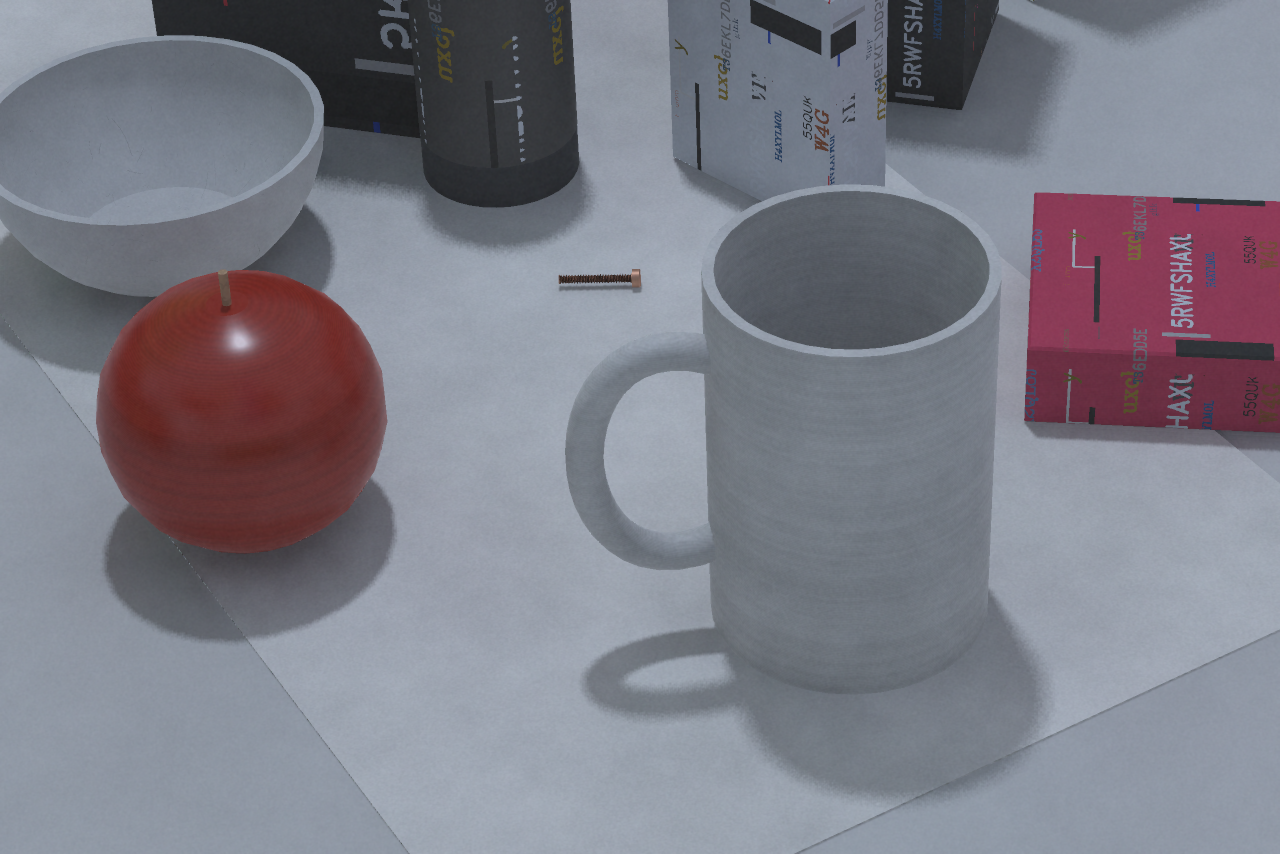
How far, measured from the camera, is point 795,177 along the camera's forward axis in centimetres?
98.2

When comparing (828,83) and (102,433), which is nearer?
(102,433)

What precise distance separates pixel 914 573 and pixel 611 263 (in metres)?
0.213

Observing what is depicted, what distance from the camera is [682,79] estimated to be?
99.9cm

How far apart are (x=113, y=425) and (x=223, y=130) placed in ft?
0.630

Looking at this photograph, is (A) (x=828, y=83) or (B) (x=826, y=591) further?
(A) (x=828, y=83)

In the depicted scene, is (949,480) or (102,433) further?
(102,433)

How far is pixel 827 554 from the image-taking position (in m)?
0.792

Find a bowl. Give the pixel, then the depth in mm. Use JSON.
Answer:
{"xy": [157, 159], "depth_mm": 1011}

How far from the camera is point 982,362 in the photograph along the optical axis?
30.53 inches

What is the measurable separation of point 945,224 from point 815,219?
0.034 metres

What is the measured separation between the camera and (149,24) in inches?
43.30

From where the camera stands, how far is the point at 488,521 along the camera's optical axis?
34.66 inches

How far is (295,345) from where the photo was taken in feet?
2.740

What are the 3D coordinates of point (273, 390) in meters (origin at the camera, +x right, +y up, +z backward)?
(-0.095, 0.009, -0.828)

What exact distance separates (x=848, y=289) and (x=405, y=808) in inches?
6.93

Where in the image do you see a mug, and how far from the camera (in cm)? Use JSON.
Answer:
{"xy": [829, 436], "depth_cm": 76.9}

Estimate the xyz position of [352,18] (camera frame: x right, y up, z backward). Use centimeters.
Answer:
(-9.2, 13.0, -101.4)

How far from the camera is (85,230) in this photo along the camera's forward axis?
0.924 meters
